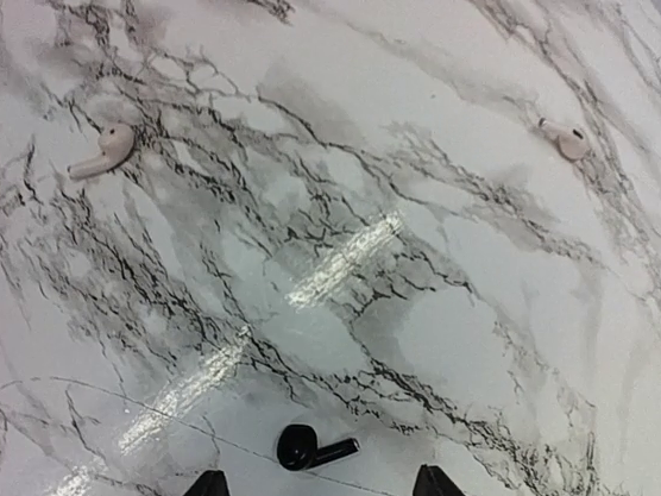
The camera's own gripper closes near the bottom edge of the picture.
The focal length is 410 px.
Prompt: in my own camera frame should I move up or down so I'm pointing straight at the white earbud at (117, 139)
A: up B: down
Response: A

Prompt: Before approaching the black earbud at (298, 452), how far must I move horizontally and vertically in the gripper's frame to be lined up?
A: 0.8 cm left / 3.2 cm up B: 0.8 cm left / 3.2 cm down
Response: B

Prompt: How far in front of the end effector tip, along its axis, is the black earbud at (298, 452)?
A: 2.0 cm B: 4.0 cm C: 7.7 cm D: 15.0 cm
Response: B

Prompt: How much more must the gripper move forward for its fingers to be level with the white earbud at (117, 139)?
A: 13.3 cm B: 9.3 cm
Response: B

